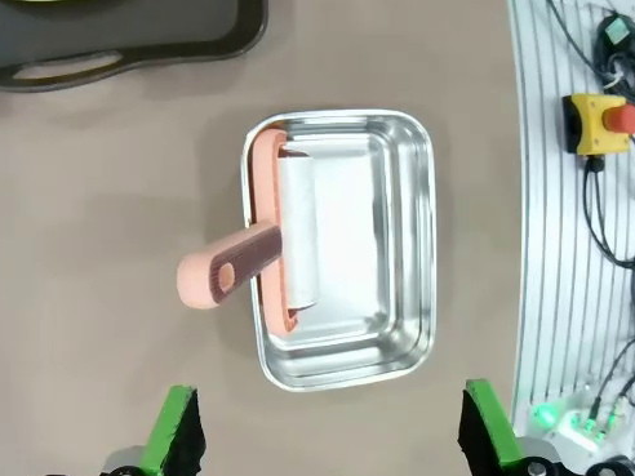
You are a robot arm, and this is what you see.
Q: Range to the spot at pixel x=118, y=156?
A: approximately 0.313 metres
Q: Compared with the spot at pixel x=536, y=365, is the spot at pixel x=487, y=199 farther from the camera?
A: no
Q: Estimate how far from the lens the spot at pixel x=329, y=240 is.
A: approximately 0.357 metres
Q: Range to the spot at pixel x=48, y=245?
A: approximately 0.308 metres
